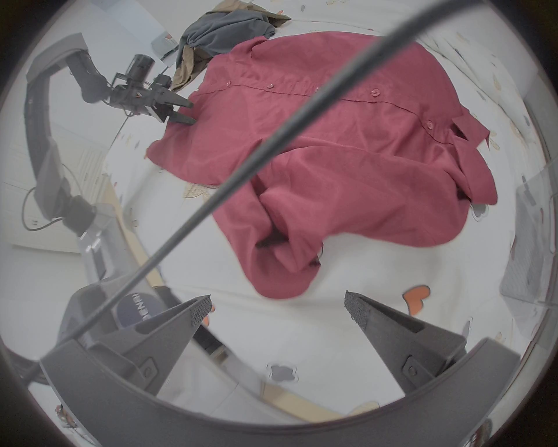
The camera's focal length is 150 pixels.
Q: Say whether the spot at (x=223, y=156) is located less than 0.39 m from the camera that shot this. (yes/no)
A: Yes
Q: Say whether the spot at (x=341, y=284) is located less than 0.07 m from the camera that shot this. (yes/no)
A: No
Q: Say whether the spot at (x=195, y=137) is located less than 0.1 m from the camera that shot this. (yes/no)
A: No
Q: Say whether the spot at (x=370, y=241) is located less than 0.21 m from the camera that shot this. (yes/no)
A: Yes
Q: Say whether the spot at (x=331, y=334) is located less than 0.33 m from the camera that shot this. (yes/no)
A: Yes
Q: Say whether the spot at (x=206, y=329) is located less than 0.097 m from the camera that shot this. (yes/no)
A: No
